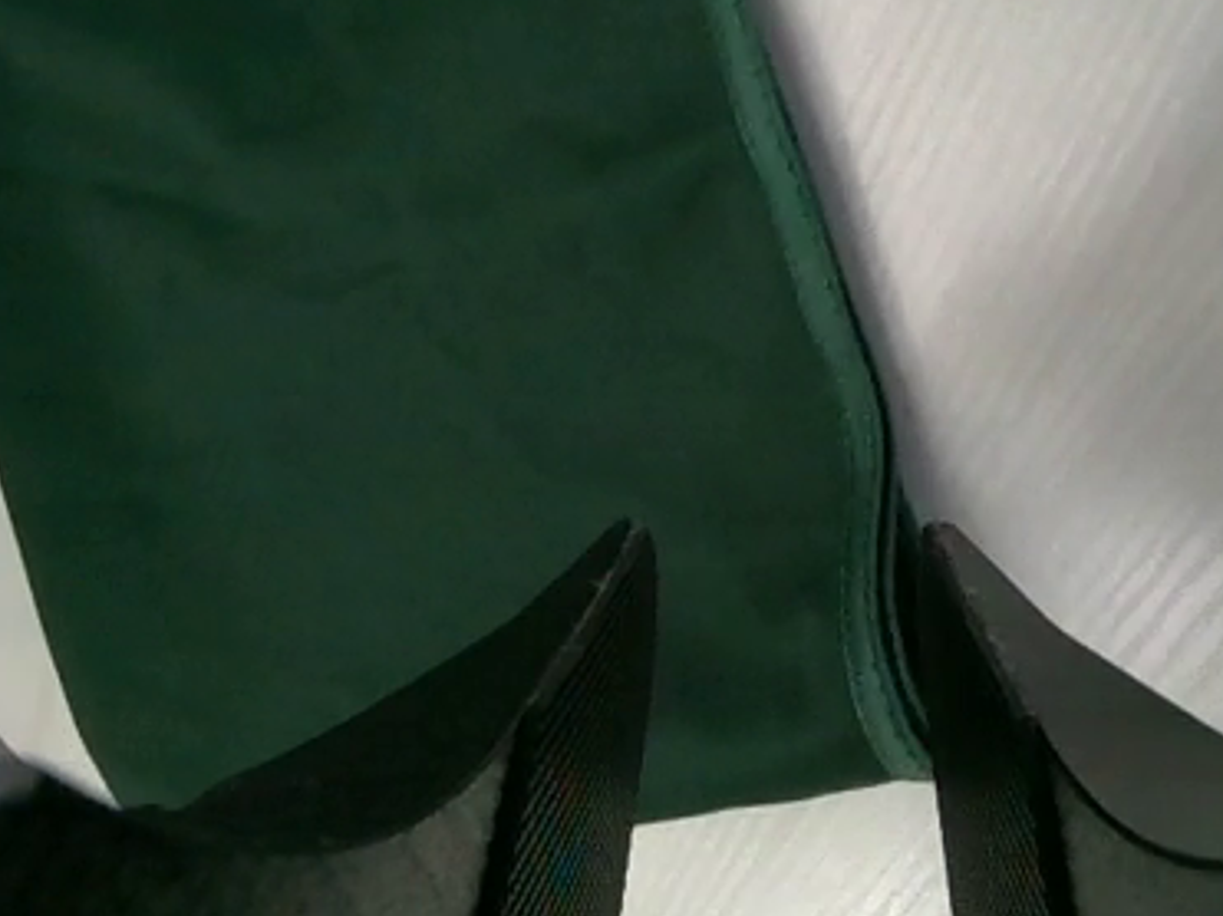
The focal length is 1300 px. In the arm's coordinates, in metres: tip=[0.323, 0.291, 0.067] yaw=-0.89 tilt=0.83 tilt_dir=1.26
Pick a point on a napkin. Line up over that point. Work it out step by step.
Napkin: pixel (370, 268)
Going straight down, the gripper lands at: (963, 453)
Error right in the picture ≈ -0.118 m
Error up in the picture ≈ 0.021 m
Picture right, in the arm's axes = (cos(yaw), sin(yaw)) = (cos(-0.89), sin(-0.89)) = (0.629, -0.777)
Picture up, in the arm's axes = (-sin(yaw), cos(yaw)) = (0.777, 0.629)
Move = error right × picture right + error up × picture up = -0.118 × (0.629, -0.777) + 0.021 × (0.777, 0.629) = (-0.058, 0.105) m
Target = tip + move = (0.323, 0.291) + (-0.058, 0.105) = (0.265, 0.396) m
Distance to move = √((-0.058)² + 0.105²) = 0.120 m
Lined up before the move (within 0.02 m)? 0.120 ≥ 0.02, so no
